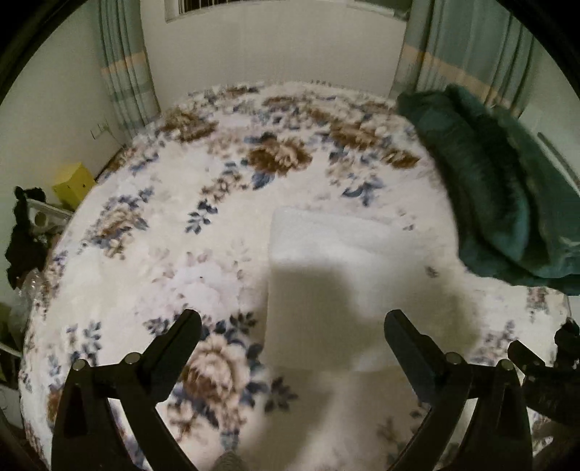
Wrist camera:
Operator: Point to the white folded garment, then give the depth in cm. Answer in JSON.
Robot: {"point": [326, 275], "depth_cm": 35.9}
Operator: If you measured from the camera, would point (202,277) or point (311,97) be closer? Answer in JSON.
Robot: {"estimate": "point (202,277)"}
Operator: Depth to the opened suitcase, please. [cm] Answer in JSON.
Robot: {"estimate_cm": null}
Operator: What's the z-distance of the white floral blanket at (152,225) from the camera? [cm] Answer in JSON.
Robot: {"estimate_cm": 39.0}
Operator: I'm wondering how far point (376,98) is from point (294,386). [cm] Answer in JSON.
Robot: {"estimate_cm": 102.0}
